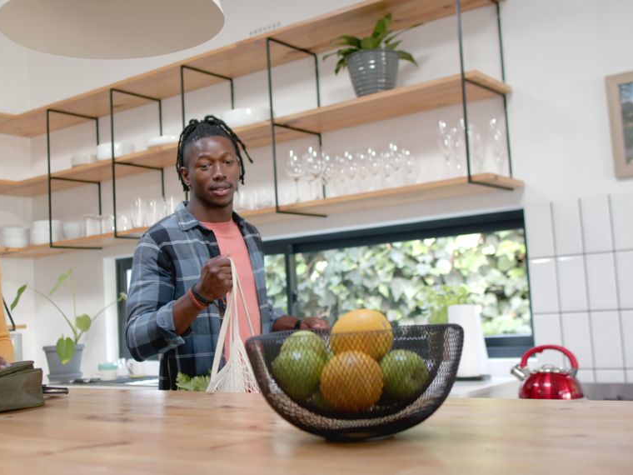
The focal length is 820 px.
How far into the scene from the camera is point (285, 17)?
3.70 m

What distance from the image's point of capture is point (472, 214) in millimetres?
3177

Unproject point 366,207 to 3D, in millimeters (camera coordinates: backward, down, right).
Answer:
(-3336, -124, 201)

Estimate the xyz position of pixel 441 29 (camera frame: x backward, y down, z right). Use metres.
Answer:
(-3.22, -0.81, 0.48)

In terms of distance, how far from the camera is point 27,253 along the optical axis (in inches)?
176

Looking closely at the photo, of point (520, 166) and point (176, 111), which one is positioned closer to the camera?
point (520, 166)

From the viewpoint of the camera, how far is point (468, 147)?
2830 millimetres

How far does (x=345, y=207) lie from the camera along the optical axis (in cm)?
334

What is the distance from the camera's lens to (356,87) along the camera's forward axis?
124 inches

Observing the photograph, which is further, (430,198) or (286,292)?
(286,292)

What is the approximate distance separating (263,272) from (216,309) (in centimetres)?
19

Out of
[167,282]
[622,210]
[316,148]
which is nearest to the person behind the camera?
[167,282]

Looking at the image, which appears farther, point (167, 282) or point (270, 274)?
point (270, 274)

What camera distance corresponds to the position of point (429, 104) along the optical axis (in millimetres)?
3184

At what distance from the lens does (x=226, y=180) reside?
6.74 ft

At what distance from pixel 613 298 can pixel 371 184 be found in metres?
0.97

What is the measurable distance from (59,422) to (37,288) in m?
3.82

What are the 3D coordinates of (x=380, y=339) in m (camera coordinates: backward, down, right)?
(-0.83, 0.10, 0.06)

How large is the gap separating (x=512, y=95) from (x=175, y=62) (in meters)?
1.58

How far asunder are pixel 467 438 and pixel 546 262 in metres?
2.23

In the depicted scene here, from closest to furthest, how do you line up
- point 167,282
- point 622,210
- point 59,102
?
point 167,282 < point 622,210 < point 59,102

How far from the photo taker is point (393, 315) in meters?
3.48

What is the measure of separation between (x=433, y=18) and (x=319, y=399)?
2.65m
